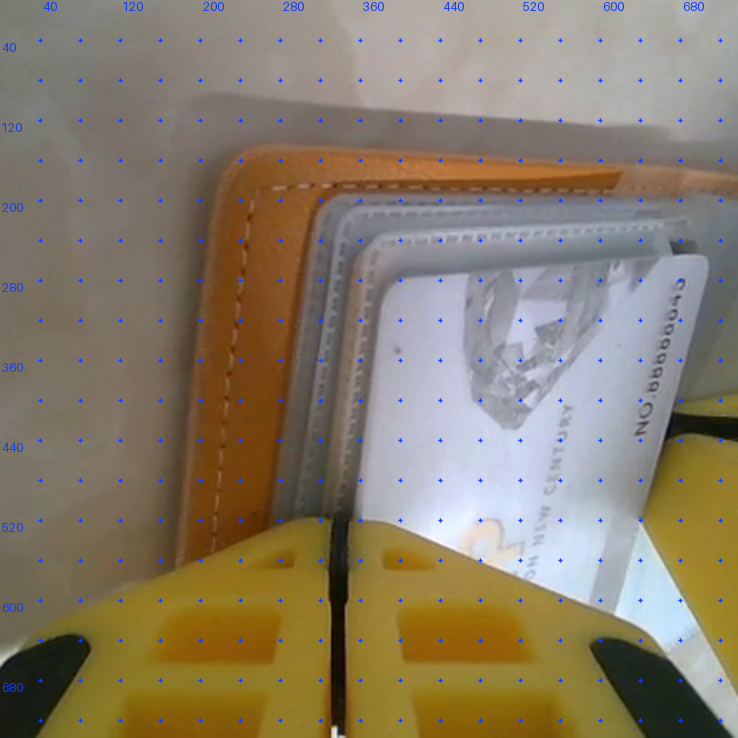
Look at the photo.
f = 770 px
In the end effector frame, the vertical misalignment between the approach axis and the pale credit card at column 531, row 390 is 1.5 centimeters up.
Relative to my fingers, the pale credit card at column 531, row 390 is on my right.
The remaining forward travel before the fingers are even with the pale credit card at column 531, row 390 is 1.4 centimeters.
